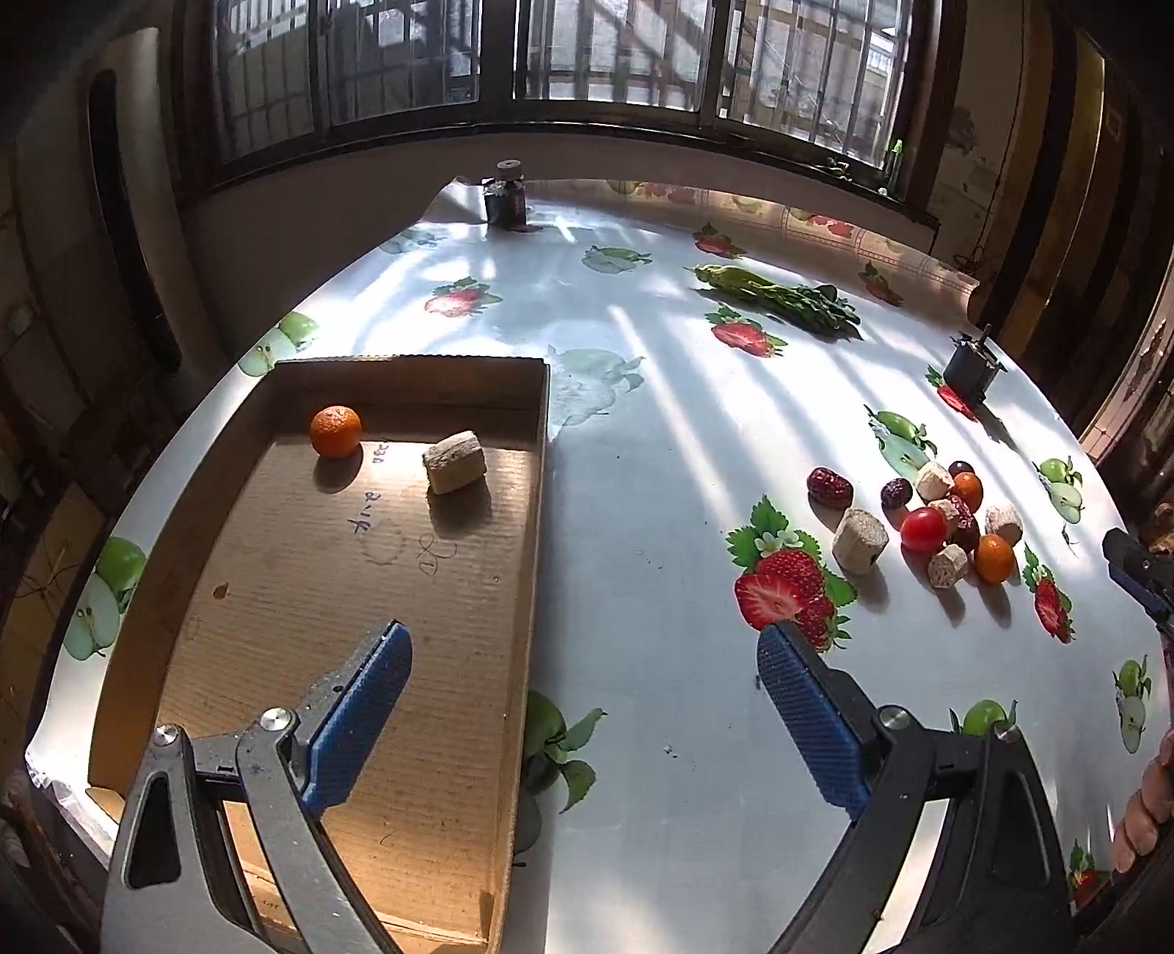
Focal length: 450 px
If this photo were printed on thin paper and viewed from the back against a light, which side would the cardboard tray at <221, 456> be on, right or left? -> Right
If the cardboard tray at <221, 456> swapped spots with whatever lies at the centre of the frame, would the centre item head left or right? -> Left
